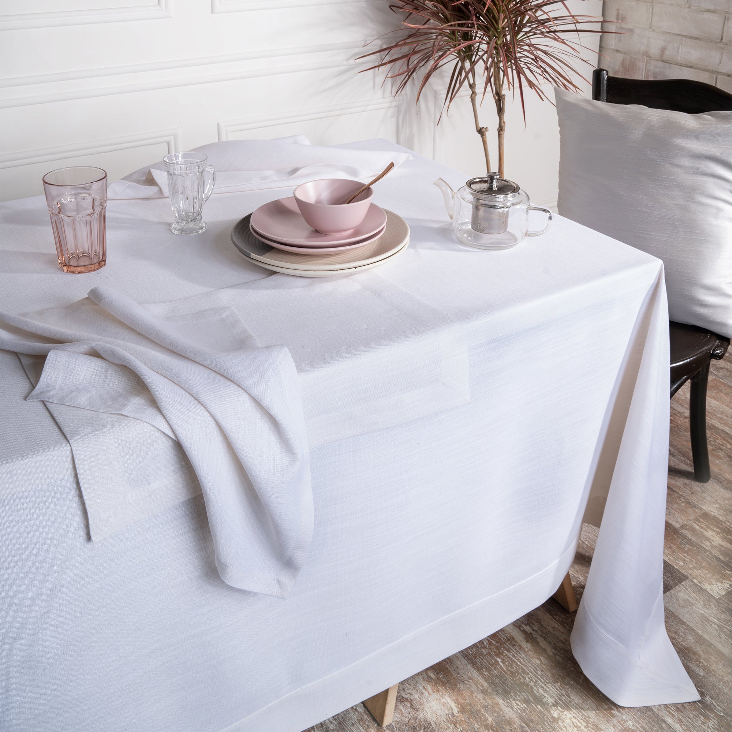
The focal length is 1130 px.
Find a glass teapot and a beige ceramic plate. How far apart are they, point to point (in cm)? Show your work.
Glass teapot: pixel (489, 212), depth: about 175.1 cm
Beige ceramic plate: pixel (323, 260), depth: about 165.1 cm
Offset in the image plane: about 26.8 cm
Depth offset = 175.1 - 165.1 = 10.0 cm
Distance = sqrt(offset in the image plane^2 + depth offset^2) = sqrt(26.8^2 + 10.0^2) = 28.6 cm
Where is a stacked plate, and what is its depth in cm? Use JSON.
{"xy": [314, 248], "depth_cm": 166.1}
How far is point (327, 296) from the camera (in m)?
1.605
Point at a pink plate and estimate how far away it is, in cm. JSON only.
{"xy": [303, 235], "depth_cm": 169.3}
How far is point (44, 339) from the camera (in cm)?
149.7
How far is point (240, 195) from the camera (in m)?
1.963
